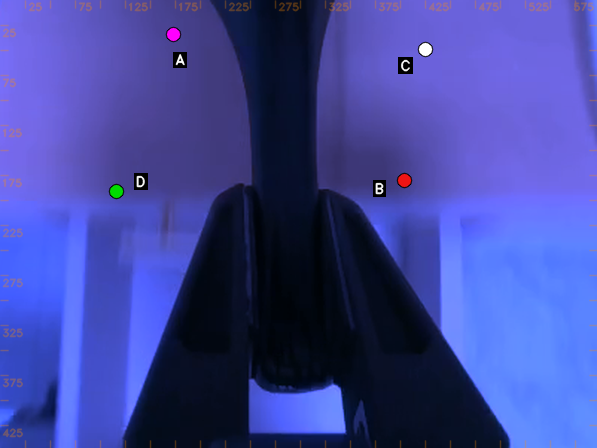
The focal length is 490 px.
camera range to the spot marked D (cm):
16
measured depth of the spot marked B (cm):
16
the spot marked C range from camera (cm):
17
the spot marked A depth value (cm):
17
